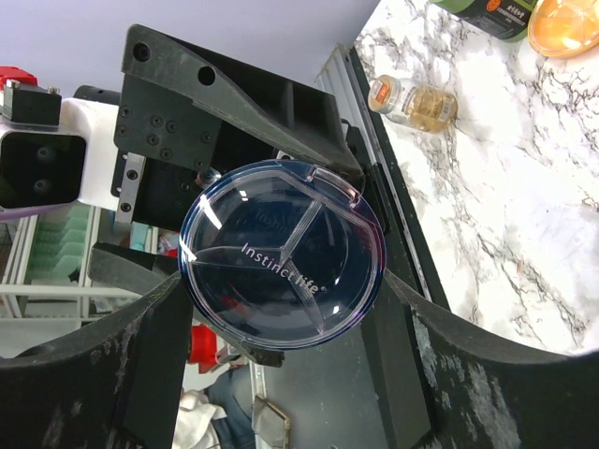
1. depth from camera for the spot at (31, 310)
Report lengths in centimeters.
In camera coordinates, the spot at (31, 310) has a depth of 186.8 cm.
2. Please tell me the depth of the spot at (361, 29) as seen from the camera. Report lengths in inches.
Seen from the camera, the spot at (361, 29) lies at a depth of 25.6 in.
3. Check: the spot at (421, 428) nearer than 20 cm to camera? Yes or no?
yes
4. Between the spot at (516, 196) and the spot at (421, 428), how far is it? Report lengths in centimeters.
The Euclidean distance from the spot at (421, 428) to the spot at (516, 196) measures 33.1 cm.
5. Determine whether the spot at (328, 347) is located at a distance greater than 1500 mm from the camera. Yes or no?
no
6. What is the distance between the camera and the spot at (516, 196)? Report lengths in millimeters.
The distance between the lens and the spot at (516, 196) is 349 mm.
